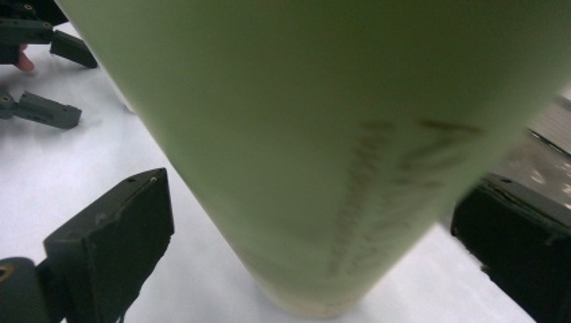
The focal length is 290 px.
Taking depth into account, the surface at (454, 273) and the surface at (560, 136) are 14 cm apart.
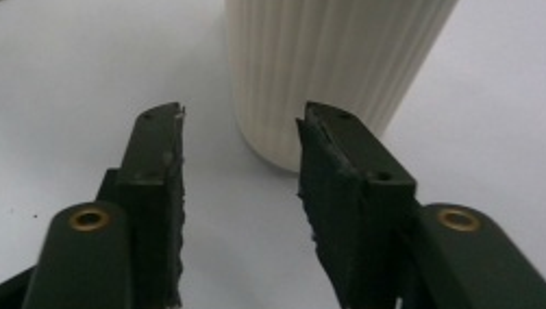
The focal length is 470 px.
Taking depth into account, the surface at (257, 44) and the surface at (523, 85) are 12 cm apart.
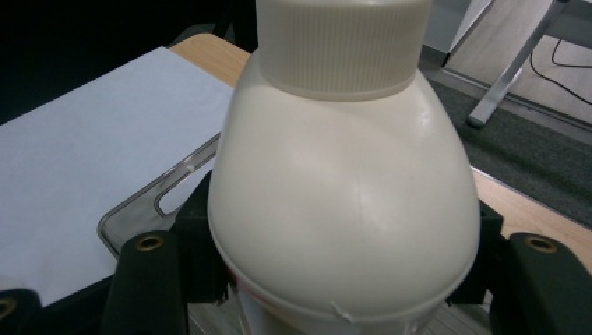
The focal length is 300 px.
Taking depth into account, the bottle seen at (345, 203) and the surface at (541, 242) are 5 cm apart.
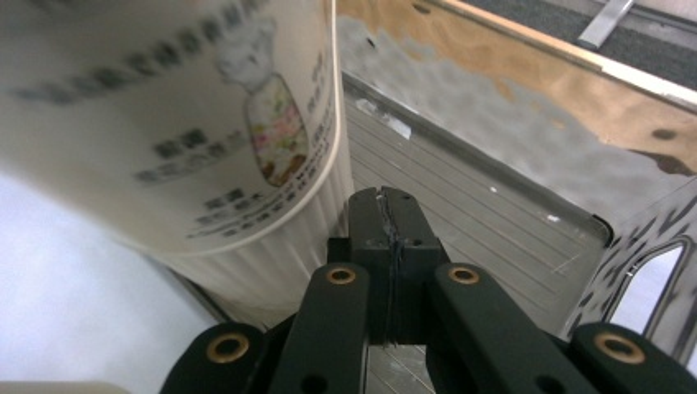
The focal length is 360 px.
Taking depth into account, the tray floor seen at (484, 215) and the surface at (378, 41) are 11 cm apart.
